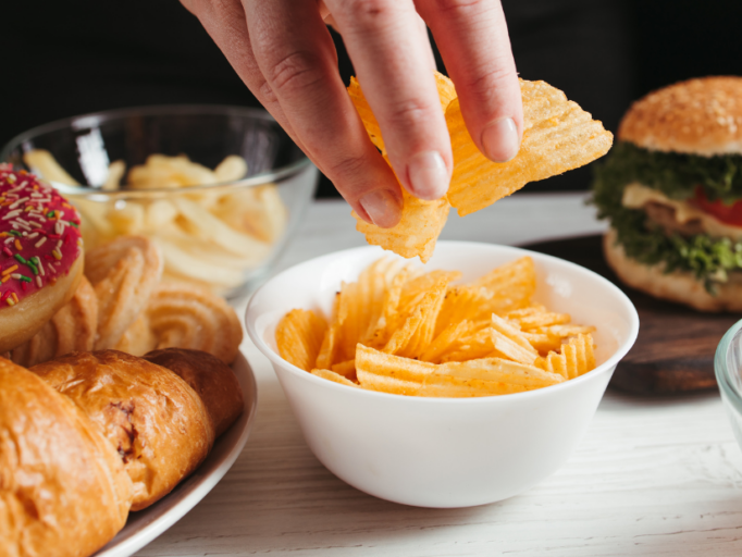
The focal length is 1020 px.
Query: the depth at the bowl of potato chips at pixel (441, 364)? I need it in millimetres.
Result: 293 millimetres.
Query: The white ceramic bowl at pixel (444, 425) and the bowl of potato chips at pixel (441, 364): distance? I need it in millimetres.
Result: 23 millimetres.
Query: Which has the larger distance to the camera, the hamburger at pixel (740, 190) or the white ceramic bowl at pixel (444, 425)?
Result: The hamburger.
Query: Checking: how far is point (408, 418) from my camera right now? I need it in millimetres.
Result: 274 millimetres.
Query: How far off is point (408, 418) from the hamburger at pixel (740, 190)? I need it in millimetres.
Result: 240 millimetres.
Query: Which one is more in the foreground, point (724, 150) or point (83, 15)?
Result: Point (724, 150).
